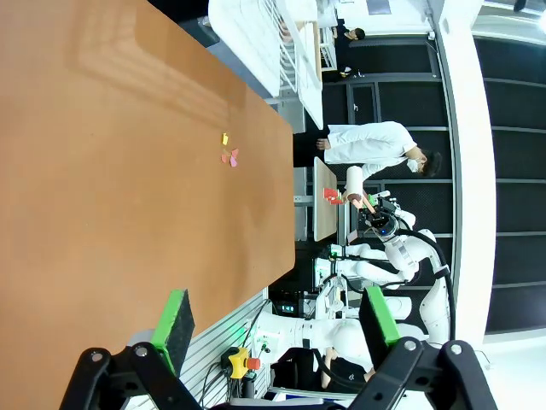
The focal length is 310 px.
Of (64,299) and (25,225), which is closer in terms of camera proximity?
(25,225)

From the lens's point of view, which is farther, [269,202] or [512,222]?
[512,222]

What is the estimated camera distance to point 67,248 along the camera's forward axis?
0.982 ft

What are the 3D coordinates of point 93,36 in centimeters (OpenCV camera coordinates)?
(-23.5, -22.6, 31.1)

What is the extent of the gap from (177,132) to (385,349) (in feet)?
1.621

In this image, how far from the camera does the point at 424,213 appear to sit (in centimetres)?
393.2

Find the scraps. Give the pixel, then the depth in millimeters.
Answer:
(229, 154), 712 millimeters

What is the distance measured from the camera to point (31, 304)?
24.3 cm

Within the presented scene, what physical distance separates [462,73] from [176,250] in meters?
4.577

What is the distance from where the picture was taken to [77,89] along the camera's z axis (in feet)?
0.990

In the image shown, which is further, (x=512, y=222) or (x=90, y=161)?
(x=512, y=222)

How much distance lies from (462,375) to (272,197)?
934 mm

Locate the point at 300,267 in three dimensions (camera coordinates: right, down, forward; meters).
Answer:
(0.187, 0.388, 2.036)

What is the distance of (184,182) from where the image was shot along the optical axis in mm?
539

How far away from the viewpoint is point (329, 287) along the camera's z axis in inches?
93.26

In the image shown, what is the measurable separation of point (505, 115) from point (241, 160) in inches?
172.62

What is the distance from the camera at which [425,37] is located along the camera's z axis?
386.0 centimetres

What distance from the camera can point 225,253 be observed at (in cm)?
68.5
